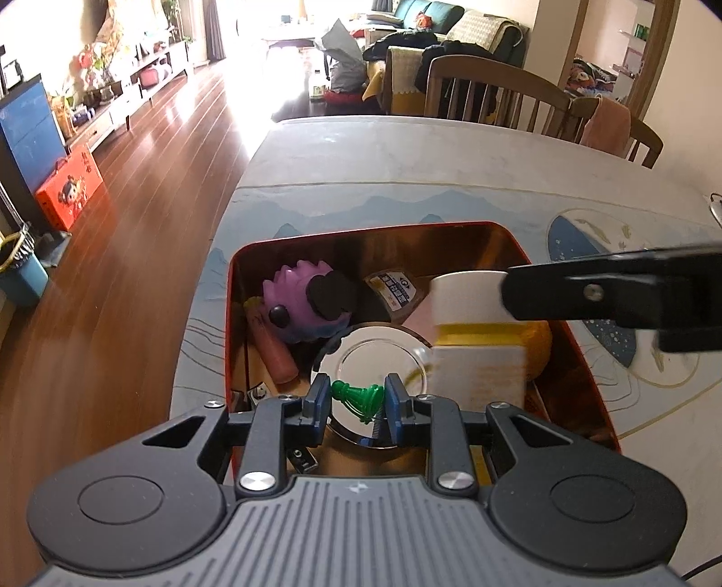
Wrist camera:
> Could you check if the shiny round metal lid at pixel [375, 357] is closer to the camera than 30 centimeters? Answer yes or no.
yes
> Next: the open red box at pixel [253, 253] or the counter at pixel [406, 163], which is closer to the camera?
open red box
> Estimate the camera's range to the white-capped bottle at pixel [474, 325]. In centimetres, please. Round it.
14
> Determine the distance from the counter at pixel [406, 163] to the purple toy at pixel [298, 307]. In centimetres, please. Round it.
26
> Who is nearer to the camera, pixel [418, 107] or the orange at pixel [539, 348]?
orange at pixel [539, 348]
